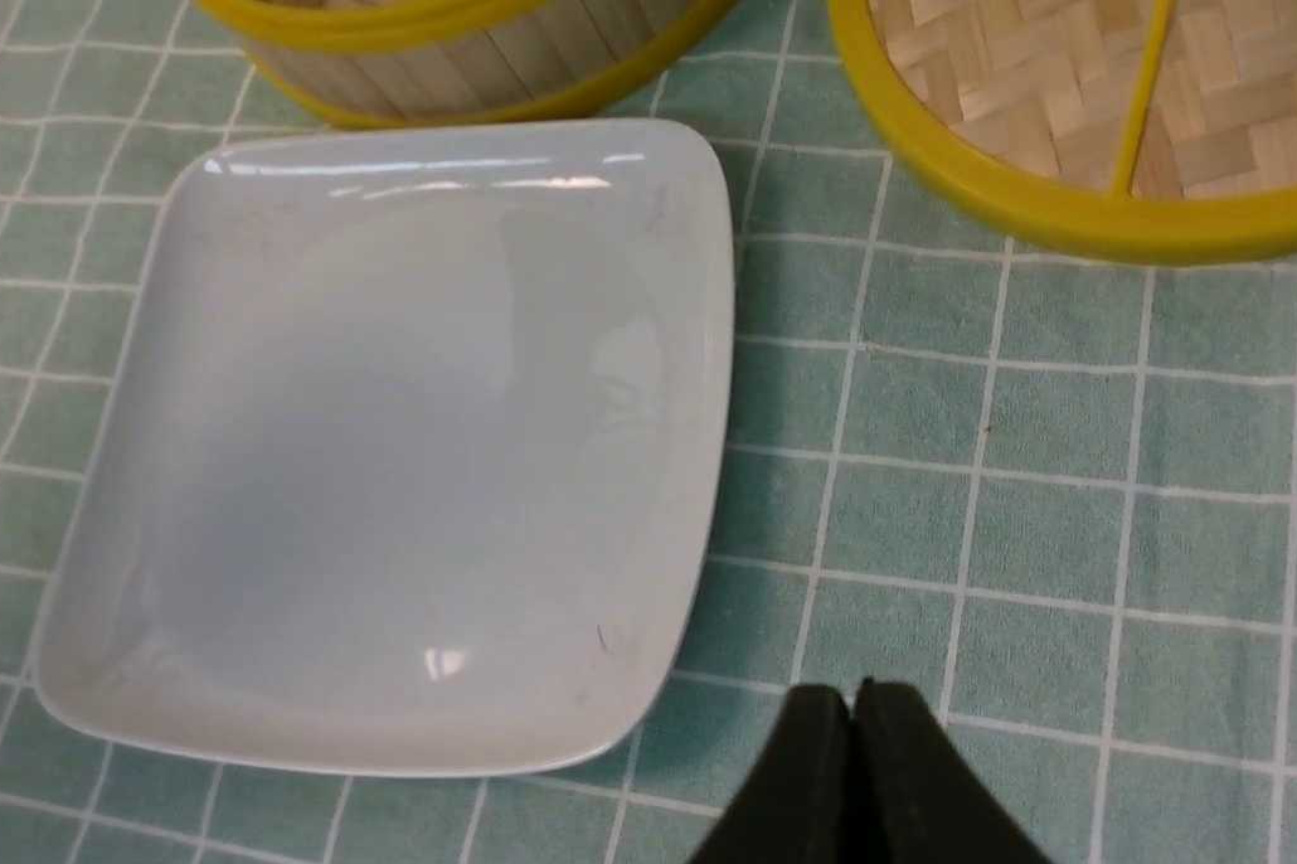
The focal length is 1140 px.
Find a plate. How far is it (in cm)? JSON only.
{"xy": [380, 564], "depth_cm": 40.1}
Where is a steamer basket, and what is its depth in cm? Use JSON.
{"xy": [387, 64], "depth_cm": 41.5}
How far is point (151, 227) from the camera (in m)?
0.478
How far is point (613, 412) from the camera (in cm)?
40.1
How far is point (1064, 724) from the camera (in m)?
0.336
